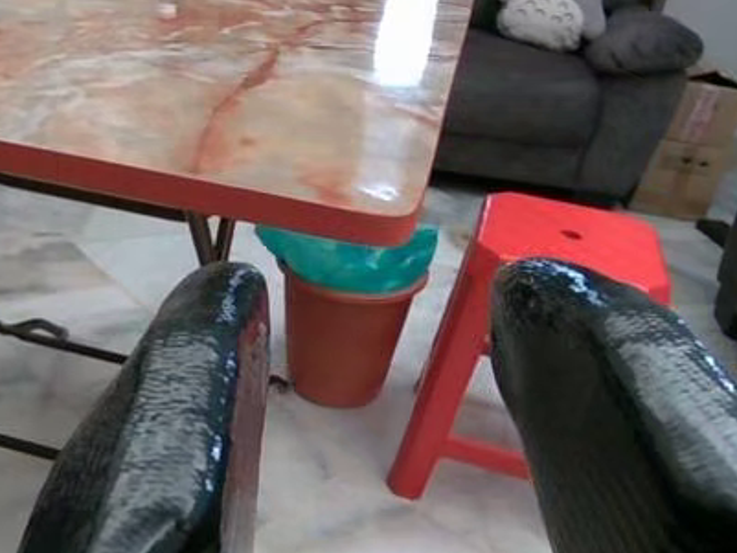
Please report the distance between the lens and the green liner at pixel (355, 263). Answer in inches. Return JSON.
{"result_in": 47.4}
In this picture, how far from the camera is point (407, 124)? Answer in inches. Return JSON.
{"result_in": 19.9}
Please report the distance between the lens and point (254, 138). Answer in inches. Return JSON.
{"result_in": 17.3}
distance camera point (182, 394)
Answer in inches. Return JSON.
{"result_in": 2.4}
